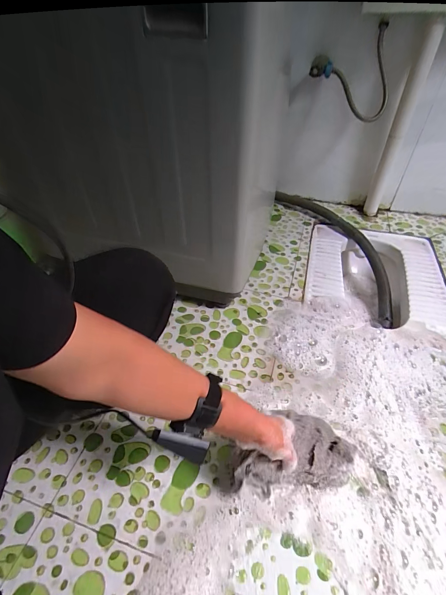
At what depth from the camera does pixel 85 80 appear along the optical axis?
0.462 meters

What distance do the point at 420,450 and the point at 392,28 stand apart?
3.527ft

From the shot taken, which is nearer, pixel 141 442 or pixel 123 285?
pixel 123 285

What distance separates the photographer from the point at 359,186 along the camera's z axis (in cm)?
120.7

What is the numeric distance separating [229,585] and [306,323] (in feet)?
1.687

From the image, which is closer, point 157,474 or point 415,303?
point 157,474

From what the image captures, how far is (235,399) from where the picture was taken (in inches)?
15.28

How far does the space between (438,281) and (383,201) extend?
424 millimetres

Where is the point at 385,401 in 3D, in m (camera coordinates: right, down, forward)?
(0.327, 0.209, 0.594)

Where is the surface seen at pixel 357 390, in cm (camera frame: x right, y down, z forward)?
(27.9, 19.4, 61.3)

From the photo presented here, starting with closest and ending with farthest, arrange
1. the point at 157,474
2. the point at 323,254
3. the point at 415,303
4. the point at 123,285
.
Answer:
the point at 123,285
the point at 157,474
the point at 415,303
the point at 323,254

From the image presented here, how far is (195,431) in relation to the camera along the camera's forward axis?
37.4cm

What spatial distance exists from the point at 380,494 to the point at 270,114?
0.893m

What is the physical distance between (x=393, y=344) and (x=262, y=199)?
2.383 feet

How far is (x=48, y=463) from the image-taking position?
1.696ft

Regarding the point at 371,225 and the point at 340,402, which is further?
the point at 371,225

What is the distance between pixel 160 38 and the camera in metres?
0.383

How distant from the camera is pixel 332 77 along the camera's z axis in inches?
37.94

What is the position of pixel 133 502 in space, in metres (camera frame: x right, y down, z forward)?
(-0.146, 0.332, 0.479)

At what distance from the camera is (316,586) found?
0.410 metres

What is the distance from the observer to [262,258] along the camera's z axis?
939 millimetres

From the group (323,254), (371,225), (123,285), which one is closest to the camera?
(123,285)

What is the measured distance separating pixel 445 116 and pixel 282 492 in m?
1.206
